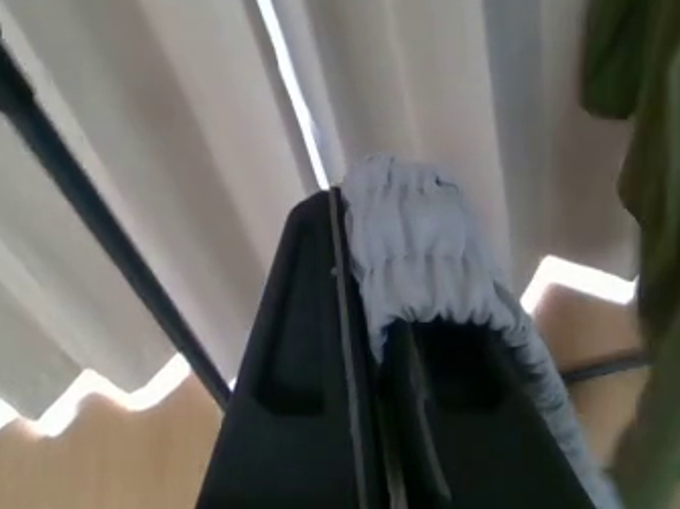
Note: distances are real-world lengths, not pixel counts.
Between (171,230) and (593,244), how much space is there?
608 millimetres

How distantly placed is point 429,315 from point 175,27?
62.9 cm

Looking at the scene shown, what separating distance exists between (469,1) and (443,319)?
61.1 centimetres

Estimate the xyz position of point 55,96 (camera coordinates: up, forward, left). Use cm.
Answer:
(15.4, 62.8, 27.5)

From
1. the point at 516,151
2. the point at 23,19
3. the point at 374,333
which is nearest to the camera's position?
the point at 374,333

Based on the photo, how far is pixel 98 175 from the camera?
0.71m

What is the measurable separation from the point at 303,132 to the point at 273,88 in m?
0.07

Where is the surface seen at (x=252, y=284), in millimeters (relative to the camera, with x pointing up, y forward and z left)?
(-44, 977, 128)

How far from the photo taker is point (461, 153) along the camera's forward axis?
80.2 centimetres

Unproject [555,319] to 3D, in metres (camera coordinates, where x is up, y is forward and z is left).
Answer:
(-0.098, 1.026, -0.325)

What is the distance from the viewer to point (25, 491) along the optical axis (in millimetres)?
1058

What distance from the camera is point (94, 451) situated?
3.520 feet

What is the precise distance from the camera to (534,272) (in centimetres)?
103.0

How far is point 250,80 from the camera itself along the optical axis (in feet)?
2.19

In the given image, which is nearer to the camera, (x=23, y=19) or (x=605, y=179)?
(x=23, y=19)

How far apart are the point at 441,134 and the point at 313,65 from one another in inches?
8.38

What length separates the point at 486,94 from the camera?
2.343ft

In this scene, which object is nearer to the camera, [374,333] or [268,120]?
[374,333]

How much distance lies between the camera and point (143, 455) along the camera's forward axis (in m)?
1.05

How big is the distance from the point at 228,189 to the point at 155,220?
0.10 m

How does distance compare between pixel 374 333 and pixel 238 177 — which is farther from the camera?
pixel 238 177

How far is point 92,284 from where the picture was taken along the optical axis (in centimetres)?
88.2

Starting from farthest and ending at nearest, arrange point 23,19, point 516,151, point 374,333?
point 516,151, point 23,19, point 374,333
